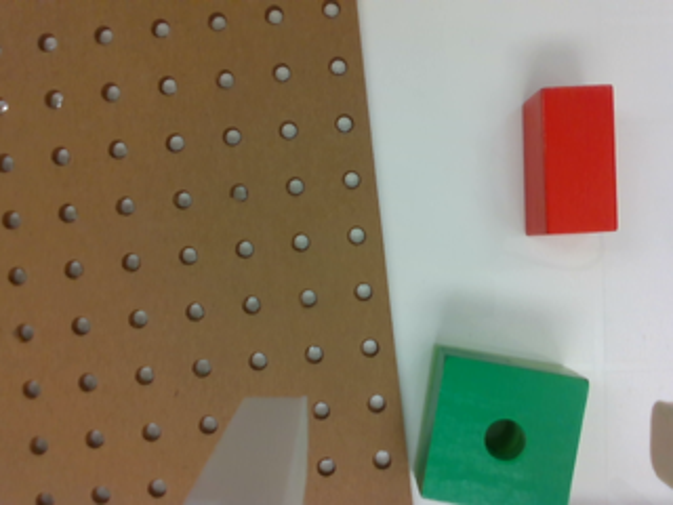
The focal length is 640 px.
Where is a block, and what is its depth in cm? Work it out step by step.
Position in the image: (503, 436)
Endpoints: (424, 420), (578, 445)
Apparent span = sqrt((578 - 424)^2 + (445 - 420)^2) = 156 px
Actual span ≈ 6.0 cm
Depth = focal length * actual span / apparent span = 640 * 6.0 / 156 = 24.6 cm
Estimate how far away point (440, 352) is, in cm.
26.7
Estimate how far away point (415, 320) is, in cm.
28.4
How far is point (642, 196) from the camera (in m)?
0.284
